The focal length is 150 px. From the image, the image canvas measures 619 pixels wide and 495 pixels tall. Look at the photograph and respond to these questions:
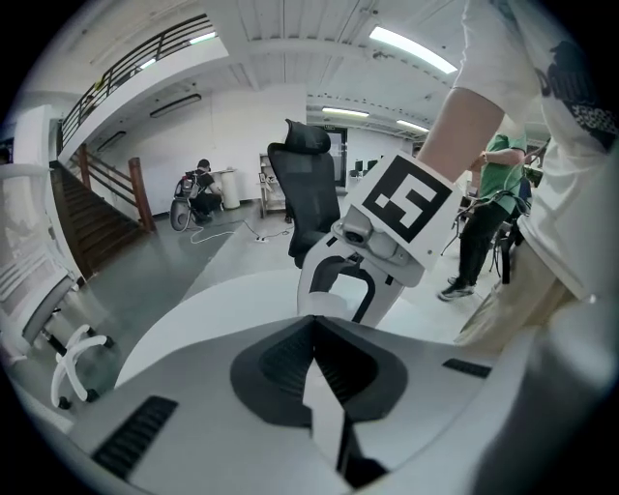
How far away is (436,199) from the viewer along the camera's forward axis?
8.2 cm

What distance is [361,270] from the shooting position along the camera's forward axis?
0.471ft

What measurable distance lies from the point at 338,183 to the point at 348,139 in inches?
61.61

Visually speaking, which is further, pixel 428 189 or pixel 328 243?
pixel 328 243

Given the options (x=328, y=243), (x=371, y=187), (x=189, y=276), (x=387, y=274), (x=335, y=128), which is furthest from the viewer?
(x=335, y=128)

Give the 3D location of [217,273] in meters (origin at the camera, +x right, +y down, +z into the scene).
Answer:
(-0.744, 0.205, 1.026)

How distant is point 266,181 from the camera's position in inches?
101.49

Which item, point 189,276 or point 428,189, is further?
point 189,276

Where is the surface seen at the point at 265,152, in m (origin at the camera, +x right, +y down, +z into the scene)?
(-0.897, -1.848, 2.478)

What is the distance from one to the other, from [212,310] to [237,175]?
10.022 ft

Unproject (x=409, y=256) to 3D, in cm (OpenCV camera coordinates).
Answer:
(8.7, 0.8, 11.5)

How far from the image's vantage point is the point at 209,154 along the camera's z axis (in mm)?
2173

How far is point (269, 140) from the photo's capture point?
2395 millimetres

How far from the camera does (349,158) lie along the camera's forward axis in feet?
14.77

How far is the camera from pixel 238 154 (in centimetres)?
234.7

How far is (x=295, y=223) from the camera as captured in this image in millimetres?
743

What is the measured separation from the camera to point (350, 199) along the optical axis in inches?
4.86

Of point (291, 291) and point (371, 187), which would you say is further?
point (291, 291)

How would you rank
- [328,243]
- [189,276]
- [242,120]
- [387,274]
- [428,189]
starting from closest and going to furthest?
[428,189], [387,274], [328,243], [189,276], [242,120]

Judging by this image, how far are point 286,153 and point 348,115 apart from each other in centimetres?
457.3

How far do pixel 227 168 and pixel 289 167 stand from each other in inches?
101.74

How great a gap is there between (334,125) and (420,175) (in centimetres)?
554.4

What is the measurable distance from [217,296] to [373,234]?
0.28 m
